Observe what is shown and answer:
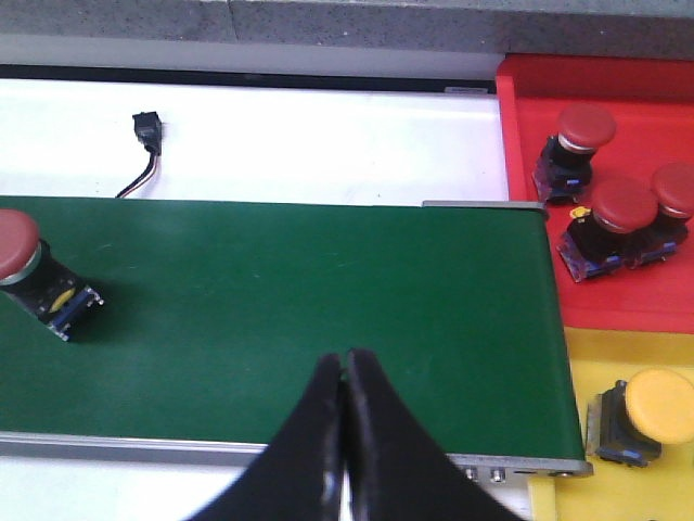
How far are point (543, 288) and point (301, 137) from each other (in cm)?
24.5

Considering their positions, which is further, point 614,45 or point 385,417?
point 614,45

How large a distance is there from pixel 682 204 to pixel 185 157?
1.195 ft

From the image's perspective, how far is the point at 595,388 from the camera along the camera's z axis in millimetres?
343

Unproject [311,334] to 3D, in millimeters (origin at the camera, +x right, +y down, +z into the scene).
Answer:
(-18, 48, 296)

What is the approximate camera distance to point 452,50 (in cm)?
43.1

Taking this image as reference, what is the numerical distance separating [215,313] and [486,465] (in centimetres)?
16.4

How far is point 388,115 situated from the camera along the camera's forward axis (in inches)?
18.53

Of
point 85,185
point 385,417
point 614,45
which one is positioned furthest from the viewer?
point 85,185

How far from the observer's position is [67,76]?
504 millimetres

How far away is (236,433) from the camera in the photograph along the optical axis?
0.27 metres

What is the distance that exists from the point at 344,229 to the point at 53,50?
1.133ft

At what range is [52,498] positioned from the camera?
32.1cm

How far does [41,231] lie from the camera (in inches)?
13.16

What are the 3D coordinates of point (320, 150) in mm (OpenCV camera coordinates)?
(-19, -83, 453)

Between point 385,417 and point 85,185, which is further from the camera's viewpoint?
point 85,185

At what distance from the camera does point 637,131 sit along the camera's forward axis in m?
0.45

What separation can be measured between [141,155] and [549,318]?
0.35 metres

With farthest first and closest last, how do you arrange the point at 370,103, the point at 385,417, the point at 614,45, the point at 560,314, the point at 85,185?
1. the point at 370,103
2. the point at 85,185
3. the point at 614,45
4. the point at 560,314
5. the point at 385,417

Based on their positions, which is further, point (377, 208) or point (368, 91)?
point (368, 91)

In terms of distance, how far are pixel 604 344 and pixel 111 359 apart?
0.30 meters

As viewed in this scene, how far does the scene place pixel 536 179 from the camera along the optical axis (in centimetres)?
41.4

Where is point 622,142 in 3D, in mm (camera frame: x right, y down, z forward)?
(231, -87, 444)
